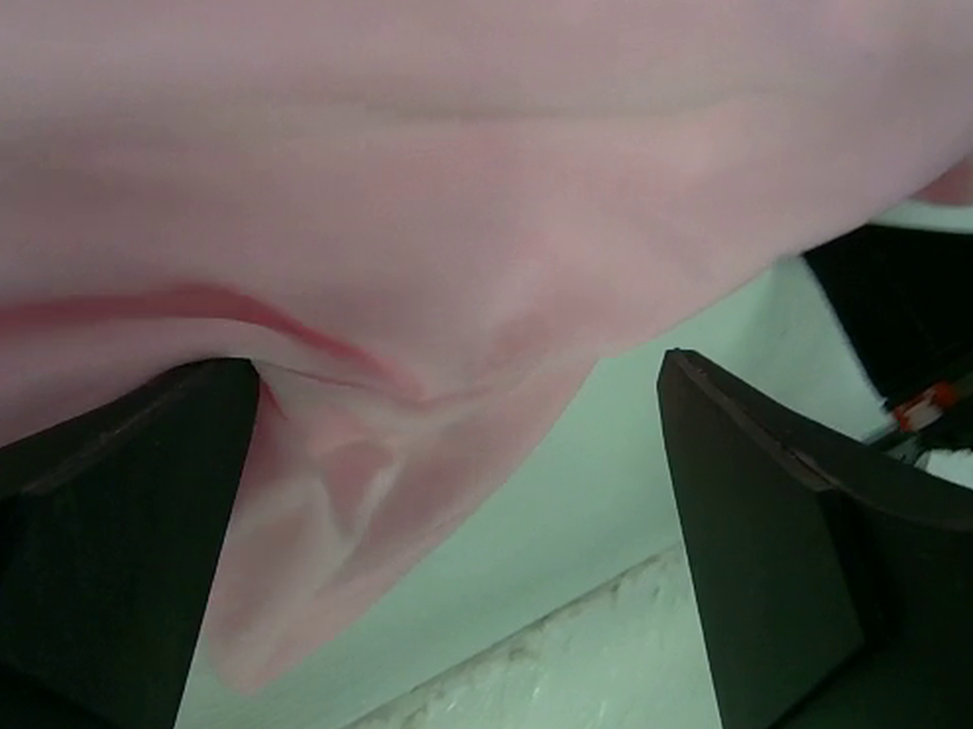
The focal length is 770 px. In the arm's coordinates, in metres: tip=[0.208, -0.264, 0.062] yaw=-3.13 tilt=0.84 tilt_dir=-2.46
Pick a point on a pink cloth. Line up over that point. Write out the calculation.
Pink cloth: pixel (409, 97)
Going straight down, the gripper lands at: (381, 318)
Error right in the image ~ 0.011 m
Error up in the image ~ 0.046 m
Image right, in the arm's axes = (cos(yaw), sin(yaw)) = (cos(-3.13), sin(-3.13)) = (-1.000, -0.012)
Image up, in the arm's axes = (-sin(yaw), cos(yaw)) = (0.012, -1.000)
Move = error right * image right + error up * image up = 0.011 * (-1.000, -0.012) + 0.046 * (0.012, -1.000) = (-0.010, -0.046) m
New position = tip + move = (0.208, -0.264) + (-0.010, -0.046) = (0.198, -0.310) m
Length of the move = sqrt((-0.010)**2 + (-0.046)**2) = 0.047 m
Lined up already (within 0.02 m)? 0.047 >= 0.02, so no
